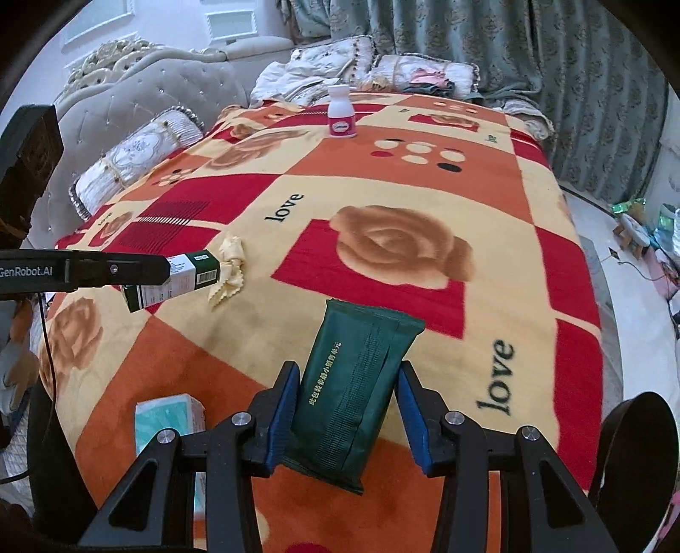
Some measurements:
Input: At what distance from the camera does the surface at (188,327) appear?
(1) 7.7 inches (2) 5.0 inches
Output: 1
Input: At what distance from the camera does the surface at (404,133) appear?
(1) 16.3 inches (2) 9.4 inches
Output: 1
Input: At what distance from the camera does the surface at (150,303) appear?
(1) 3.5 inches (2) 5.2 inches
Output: 2
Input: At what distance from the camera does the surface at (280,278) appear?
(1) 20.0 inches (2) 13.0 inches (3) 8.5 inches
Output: 3
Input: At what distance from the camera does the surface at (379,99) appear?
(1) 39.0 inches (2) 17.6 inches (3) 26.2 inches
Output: 3
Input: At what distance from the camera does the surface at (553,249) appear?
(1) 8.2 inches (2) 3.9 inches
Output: 1
